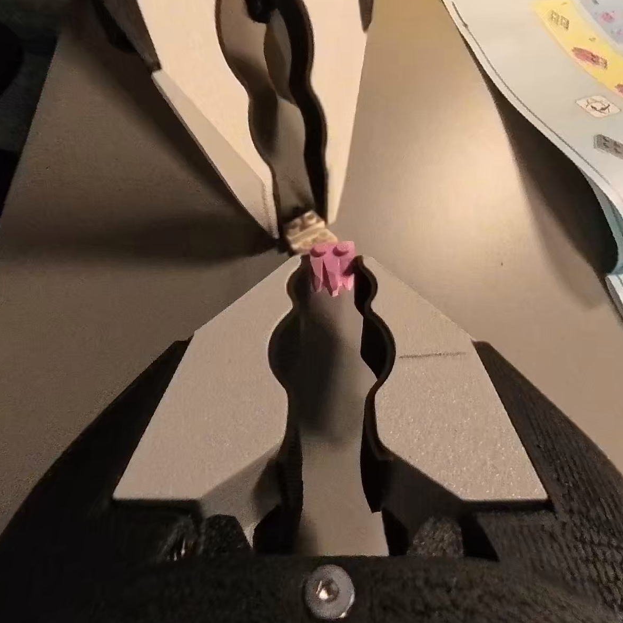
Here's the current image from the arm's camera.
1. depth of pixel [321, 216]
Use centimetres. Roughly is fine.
about 16 centimeters
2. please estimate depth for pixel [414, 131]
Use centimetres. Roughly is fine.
about 19 centimeters
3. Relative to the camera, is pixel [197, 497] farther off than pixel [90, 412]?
no
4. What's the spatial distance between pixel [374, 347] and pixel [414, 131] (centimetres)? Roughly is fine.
about 13 centimeters
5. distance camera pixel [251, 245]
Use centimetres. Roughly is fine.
about 16 centimeters
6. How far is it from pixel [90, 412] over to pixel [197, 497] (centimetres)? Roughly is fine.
about 9 centimeters
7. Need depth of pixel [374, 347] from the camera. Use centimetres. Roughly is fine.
about 10 centimeters
